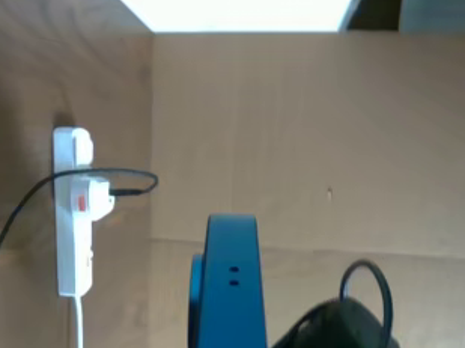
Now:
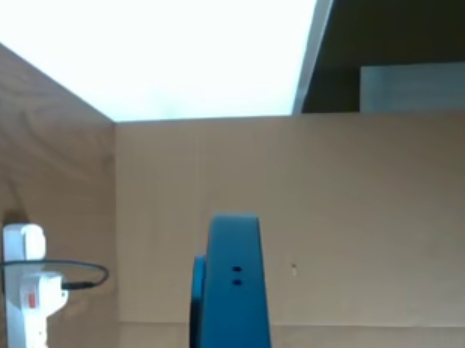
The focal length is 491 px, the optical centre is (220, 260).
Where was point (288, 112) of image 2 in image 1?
[335, 28]
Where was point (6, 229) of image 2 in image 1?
[57, 131]
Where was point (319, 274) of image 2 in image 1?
[354, 200]
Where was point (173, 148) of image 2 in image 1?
[213, 62]
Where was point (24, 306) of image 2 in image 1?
[74, 209]
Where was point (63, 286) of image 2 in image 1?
[111, 192]
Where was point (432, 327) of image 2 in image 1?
[463, 258]
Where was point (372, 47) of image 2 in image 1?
out of view
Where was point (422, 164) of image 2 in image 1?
out of view
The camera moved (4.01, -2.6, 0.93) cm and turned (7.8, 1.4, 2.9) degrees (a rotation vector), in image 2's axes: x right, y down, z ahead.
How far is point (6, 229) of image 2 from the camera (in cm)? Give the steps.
Match in image 1: (57, 131)
Lens distortion: small
Corrected for the turn = (57, 131) rotated by (-7.8, -1.4, -2.9) degrees = (43, 208)
Shift in x = 43 - 6 = 37 px
Pixels from centre = 43 - 220 = -177 px
Depth = (focal length * move right - pixels from centre * move ahead) / shift = (491 * 4.01 - (-177) * 0.93) / 37 = (1968.91 - (-164.61)) / 37 = 2133.52 / 37 = 57.7 cm
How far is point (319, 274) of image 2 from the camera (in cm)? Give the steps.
Match in image 1: (354, 200)
Lens distortion: small
Corrected for the turn = (354, 200) rotated by (-7.8, -1.4, -2.9) degrees = (339, 261)
Shift in x = 339 - 319 = 20 px
Pixels from centre = 339 - 220 = 119 px
Depth = (focal length * move right - pixels from centre * move ahead) / shift = (491 * 4.01 - 119 * 0.93) / 20 = (1968.91 - 110.67) / 20 = 1858.24 / 20 = 92.9 cm
